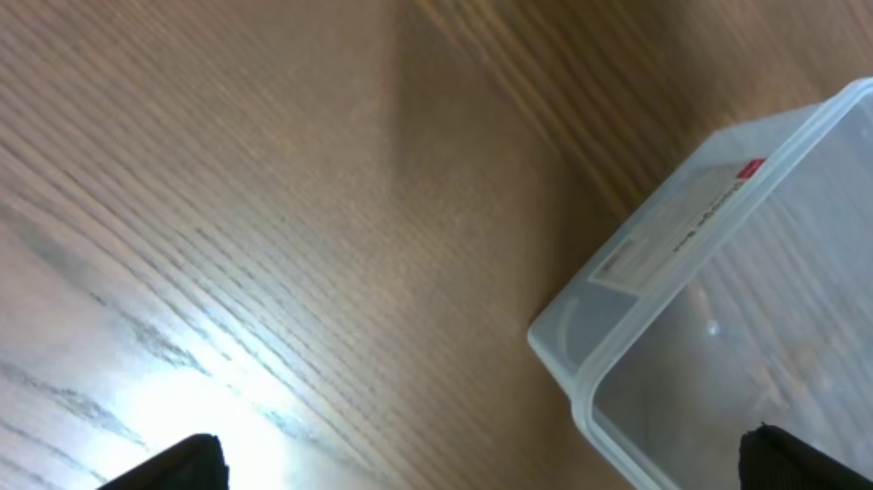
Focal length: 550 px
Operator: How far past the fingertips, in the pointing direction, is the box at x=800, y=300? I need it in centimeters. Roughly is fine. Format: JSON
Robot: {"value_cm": 22}
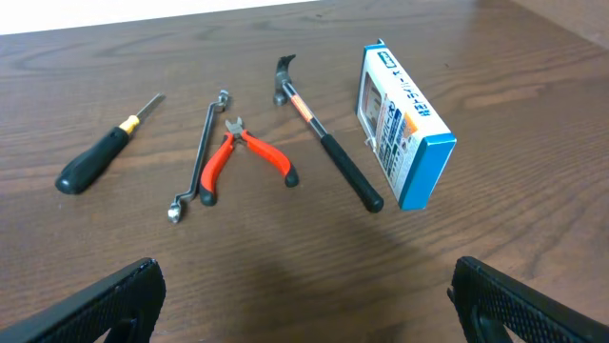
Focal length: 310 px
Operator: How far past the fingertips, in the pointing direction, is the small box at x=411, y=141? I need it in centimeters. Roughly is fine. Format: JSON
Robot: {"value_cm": 13}
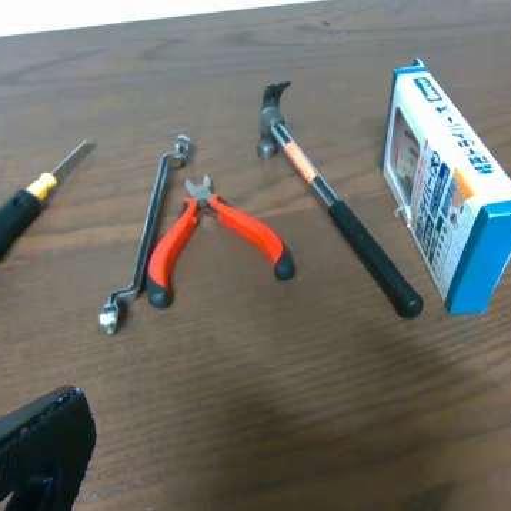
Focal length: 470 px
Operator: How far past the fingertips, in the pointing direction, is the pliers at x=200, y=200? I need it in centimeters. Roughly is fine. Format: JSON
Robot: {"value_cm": 22}
